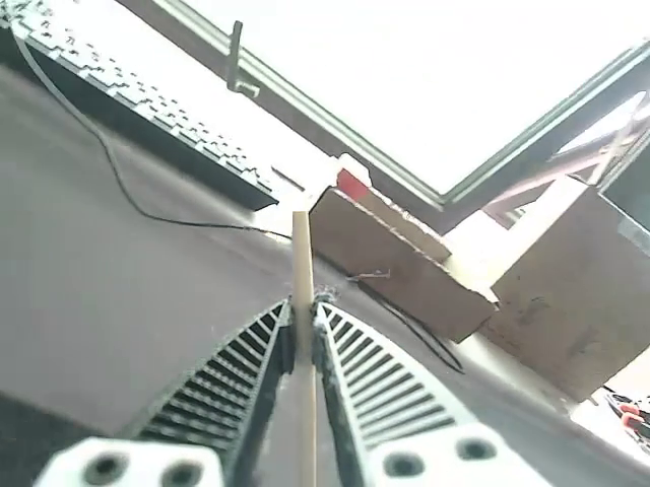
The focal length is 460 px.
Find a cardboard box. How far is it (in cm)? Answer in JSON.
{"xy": [570, 274], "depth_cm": 47.8}
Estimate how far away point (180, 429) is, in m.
0.086
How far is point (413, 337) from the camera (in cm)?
40.0
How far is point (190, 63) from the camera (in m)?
0.669
